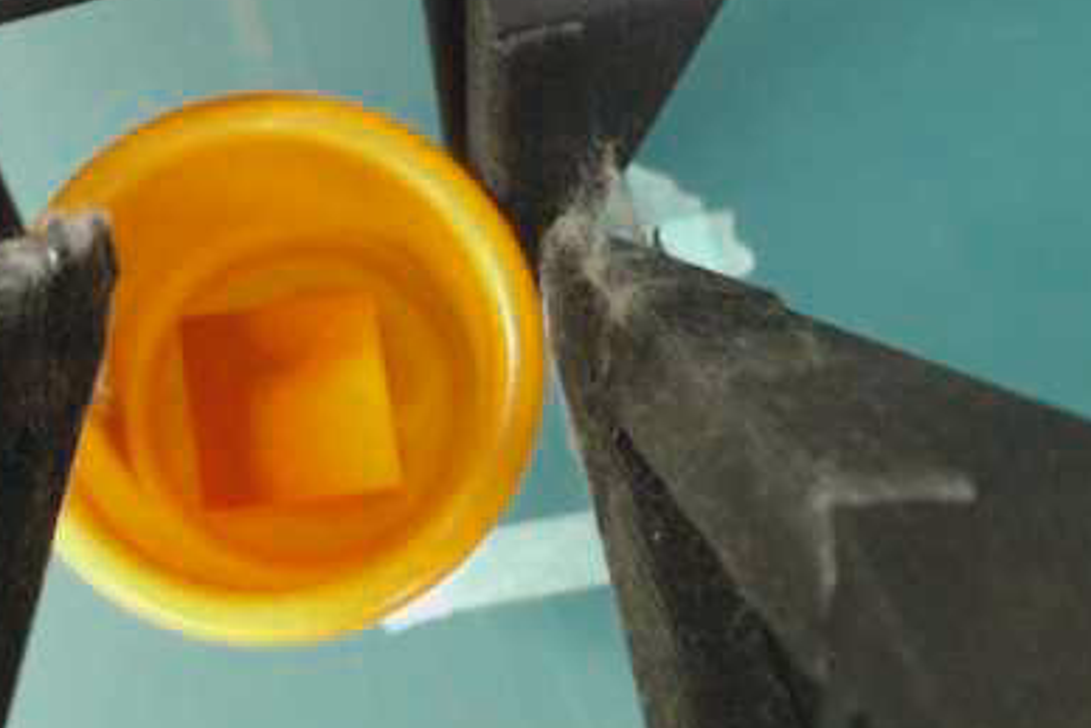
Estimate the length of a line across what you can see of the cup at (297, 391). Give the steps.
True size ≈ 5.3 cm
Endpoints: (293, 93), (302, 641)
Apparent size = sqrt((302 - 293)^2 + (641 - 93)^2) = 548 px
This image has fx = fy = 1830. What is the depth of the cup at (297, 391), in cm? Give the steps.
Distance from the camera = focal length * true size / apparent size = 1830 * 5.3 / 548 = 17.7 cm
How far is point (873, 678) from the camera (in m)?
0.09
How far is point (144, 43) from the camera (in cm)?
32.8
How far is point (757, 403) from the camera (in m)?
0.11
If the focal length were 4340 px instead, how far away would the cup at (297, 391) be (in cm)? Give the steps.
Distance from the camera = focal length * true size / apparent size = 4340 * 5.3 / 548 = 42.0 cm
